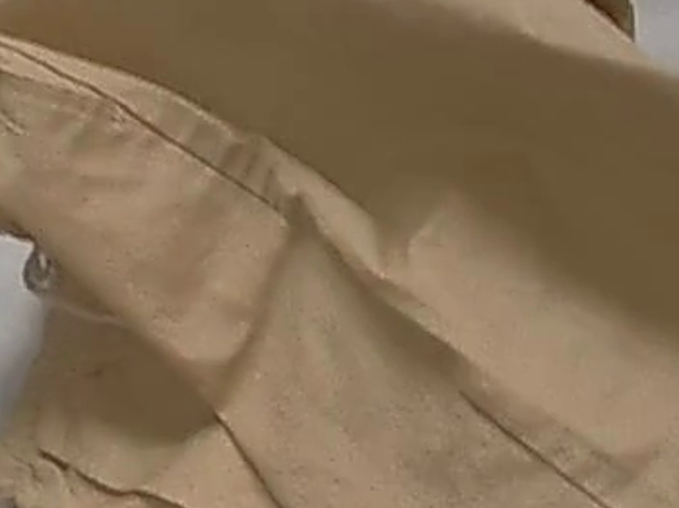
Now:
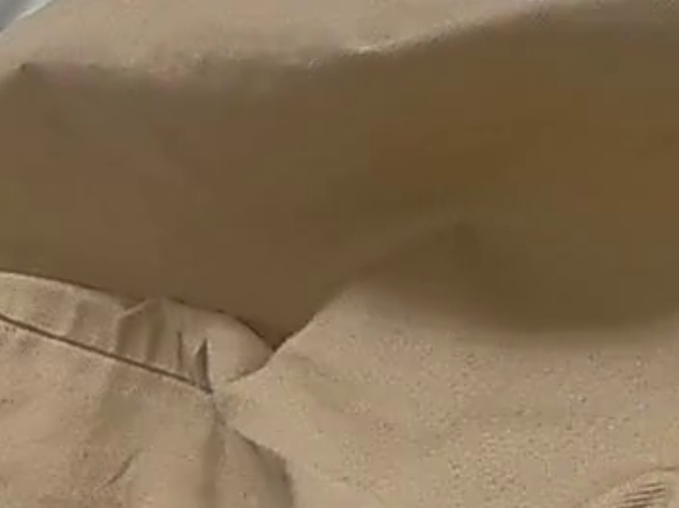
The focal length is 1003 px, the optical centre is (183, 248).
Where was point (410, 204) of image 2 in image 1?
[497, 125]
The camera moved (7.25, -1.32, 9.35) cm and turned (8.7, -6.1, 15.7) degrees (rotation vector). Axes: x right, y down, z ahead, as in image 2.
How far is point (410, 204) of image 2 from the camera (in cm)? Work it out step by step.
Match in image 1: (497, 125)
Lens distortion: too large to triangulate
Depth ≈ 18.8 cm
